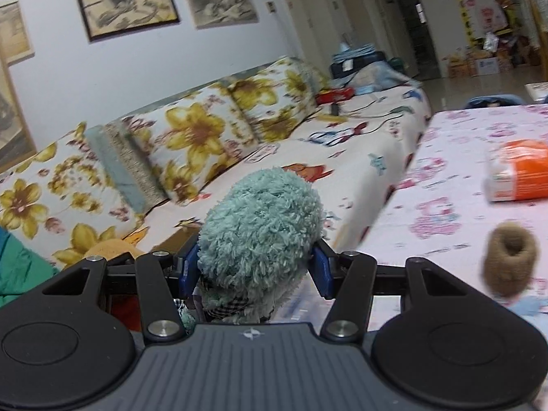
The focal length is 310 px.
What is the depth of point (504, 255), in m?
0.190
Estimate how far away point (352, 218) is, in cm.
69.9
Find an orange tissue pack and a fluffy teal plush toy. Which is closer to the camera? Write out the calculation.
Orange tissue pack: at (511, 170), depth ≈ 27.5 cm
Fluffy teal plush toy: at (256, 240), depth ≈ 10.4 cm
Depths: 10.4 < 27.5
Answer: fluffy teal plush toy
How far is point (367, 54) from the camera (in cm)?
169.3
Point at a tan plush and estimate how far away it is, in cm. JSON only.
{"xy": [511, 257], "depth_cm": 18.3}
